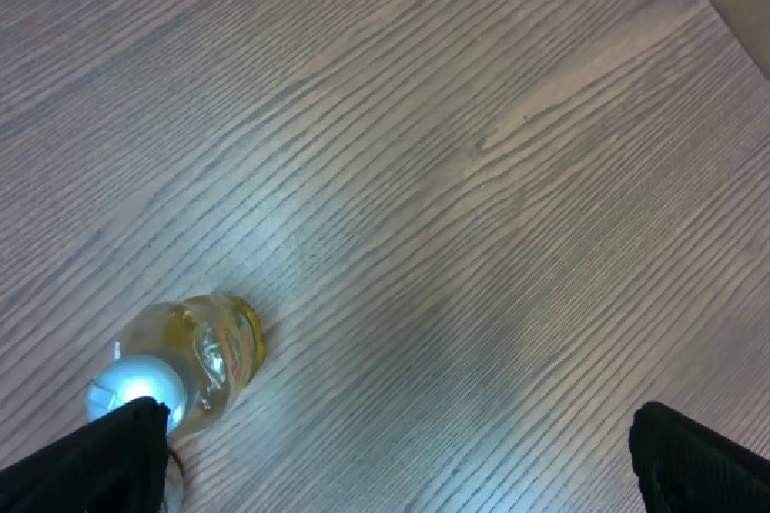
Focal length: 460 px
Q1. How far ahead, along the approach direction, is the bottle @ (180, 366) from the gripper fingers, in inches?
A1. Measured along the approach axis, the fingertips are short of the bottle @ (180, 366) by 2.5 in.

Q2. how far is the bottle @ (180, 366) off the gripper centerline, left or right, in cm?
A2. The horizontal offset in the image from the tool tip to the bottle @ (180, 366) is 8.4 cm left.

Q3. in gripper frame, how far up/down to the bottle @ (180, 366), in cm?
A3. The up/down offset of the bottle @ (180, 366) from the tool axis, in the gripper's frame, is 3.6 cm down.

